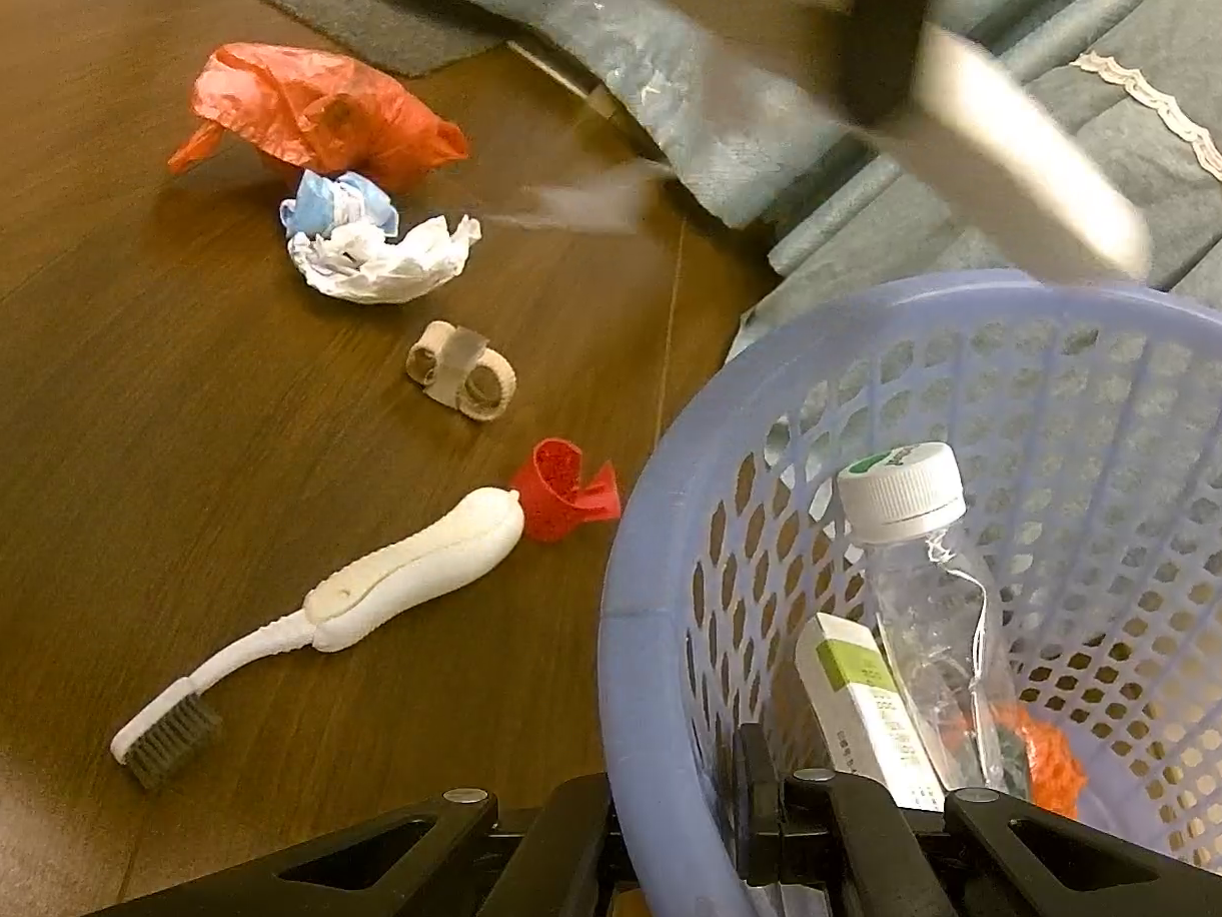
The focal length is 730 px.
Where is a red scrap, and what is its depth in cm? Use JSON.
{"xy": [561, 485], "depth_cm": 31.5}
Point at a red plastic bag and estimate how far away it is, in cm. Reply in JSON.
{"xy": [317, 117], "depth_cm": 25.6}
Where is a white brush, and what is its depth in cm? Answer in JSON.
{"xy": [365, 601], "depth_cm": 22.7}
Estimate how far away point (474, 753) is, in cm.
24.5
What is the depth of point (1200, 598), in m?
0.21
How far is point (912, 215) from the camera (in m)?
0.46
